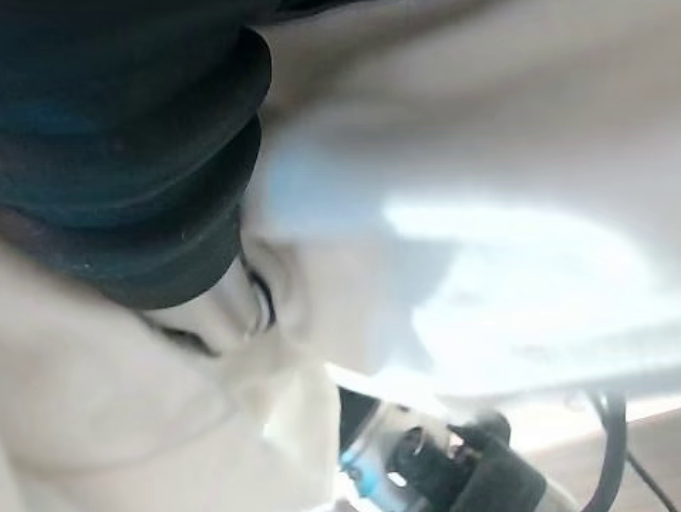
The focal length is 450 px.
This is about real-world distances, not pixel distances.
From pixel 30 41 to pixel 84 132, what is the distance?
1.2 centimetres

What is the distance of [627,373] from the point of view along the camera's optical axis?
0.281ft

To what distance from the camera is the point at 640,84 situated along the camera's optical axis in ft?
0.286

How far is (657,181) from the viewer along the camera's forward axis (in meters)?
0.086

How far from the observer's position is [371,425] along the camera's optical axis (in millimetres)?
185

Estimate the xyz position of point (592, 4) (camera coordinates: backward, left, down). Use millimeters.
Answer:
(-88, -43, -43)

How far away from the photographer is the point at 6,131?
5.0cm

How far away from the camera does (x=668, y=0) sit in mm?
87

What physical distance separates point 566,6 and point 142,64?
0.075 metres

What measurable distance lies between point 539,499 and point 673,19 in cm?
17.5

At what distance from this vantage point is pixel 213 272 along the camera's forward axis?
8.2 centimetres

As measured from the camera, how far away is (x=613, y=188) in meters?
0.087

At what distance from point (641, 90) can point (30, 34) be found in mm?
93

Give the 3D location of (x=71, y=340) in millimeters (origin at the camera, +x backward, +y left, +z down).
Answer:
(-74, 47, 15)

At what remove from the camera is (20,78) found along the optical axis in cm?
4.3

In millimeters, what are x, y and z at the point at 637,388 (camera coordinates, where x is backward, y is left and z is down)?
(-88, -55, 25)
